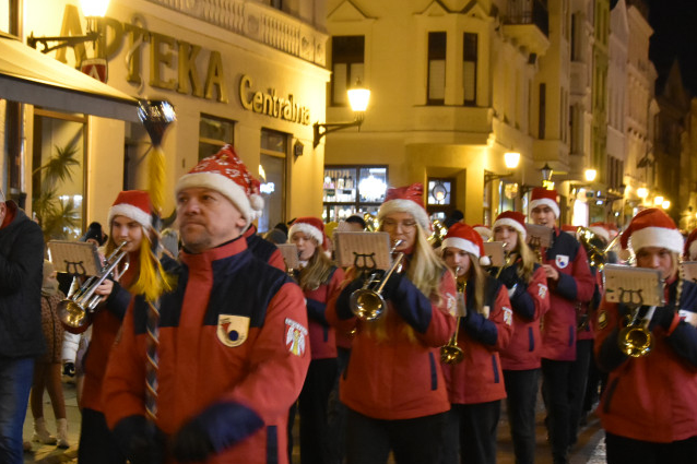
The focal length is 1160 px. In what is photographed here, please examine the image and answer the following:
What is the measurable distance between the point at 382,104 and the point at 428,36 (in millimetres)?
2269

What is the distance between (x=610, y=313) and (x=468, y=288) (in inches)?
72.9

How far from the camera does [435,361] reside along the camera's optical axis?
6149mm

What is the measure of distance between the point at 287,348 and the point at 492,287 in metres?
4.32

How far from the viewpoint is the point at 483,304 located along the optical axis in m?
7.59

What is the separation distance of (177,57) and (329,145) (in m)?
14.5

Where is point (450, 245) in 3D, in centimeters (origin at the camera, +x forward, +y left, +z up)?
(752, -66, -9)

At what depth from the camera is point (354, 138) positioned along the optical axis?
33608 mm

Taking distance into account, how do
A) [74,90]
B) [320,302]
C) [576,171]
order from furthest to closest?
[576,171], [74,90], [320,302]

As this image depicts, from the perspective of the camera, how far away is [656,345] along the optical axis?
18.4 feet

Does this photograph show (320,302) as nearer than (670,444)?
No

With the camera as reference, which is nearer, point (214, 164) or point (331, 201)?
point (214, 164)

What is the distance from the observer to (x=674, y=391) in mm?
5552

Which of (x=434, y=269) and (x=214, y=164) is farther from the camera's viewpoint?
(x=434, y=269)

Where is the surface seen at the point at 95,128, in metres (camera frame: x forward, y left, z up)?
(17.34, 3.79, 1.55)

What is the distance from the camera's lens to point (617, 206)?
217ft

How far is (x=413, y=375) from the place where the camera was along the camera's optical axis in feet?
19.7

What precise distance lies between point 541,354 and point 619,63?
60.4m

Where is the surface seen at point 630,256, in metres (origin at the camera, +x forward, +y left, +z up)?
(6.66, -1.61, -0.14)

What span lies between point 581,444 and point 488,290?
4.58 m

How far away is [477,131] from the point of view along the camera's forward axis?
1295 inches

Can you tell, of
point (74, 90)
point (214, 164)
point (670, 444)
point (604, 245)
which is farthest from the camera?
point (604, 245)

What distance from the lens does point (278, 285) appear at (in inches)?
153
